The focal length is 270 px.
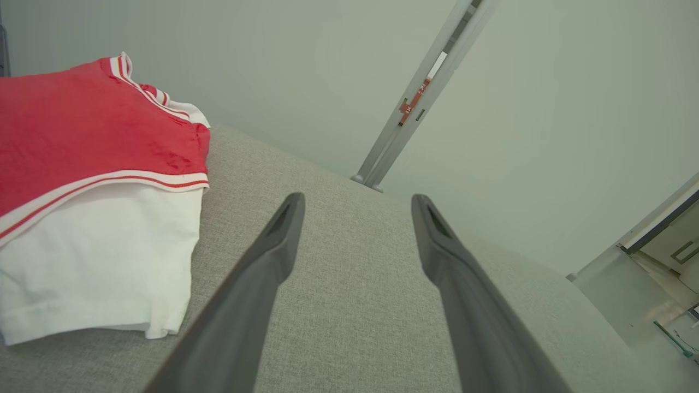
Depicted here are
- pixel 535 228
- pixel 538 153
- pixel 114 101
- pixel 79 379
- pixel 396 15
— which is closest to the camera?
pixel 79 379

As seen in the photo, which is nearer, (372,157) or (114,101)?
(114,101)

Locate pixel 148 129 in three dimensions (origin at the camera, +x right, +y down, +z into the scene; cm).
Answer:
(-17.9, -5.2, 23.3)

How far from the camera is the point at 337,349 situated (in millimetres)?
222

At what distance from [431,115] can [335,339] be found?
0.639 m

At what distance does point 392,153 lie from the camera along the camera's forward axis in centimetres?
78.4

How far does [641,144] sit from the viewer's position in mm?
769

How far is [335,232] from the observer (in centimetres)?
33.8

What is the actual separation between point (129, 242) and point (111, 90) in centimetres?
14.8

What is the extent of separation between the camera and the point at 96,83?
0.754 ft

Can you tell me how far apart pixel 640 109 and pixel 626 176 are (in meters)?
0.228

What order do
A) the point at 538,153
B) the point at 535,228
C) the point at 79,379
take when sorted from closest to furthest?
the point at 79,379 < the point at 538,153 < the point at 535,228

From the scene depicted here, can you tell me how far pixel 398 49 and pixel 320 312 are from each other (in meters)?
0.625

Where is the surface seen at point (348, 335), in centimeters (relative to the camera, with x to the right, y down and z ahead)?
(-0.1, 13.3, 23.6)

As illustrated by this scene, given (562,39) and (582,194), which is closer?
(562,39)

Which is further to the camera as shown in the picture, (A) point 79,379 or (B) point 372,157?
(B) point 372,157

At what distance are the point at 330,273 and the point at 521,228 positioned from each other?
906 mm

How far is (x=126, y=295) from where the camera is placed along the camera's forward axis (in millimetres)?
163

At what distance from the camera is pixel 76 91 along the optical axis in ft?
0.688

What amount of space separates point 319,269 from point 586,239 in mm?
1151

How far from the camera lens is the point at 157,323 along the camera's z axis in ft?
0.563

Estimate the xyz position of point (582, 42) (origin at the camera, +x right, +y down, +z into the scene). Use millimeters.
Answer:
(579, -359, 632)

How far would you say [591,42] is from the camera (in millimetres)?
632
